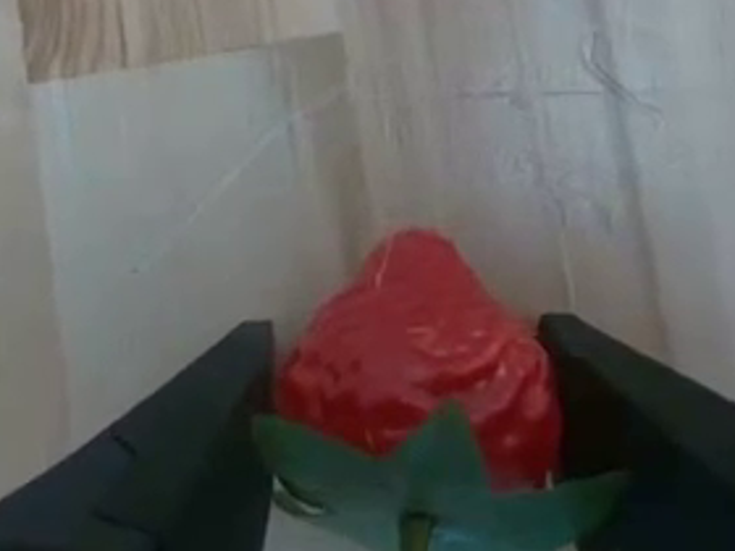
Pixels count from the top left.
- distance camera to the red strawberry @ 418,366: 9 cm
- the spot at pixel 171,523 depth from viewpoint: 6 cm
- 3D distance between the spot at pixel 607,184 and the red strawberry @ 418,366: 4 cm
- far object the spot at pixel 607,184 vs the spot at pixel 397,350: The spot at pixel 607,184
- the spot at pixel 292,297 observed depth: 11 cm
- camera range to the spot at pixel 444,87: 11 cm
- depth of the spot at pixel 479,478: 8 cm
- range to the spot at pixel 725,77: 11 cm
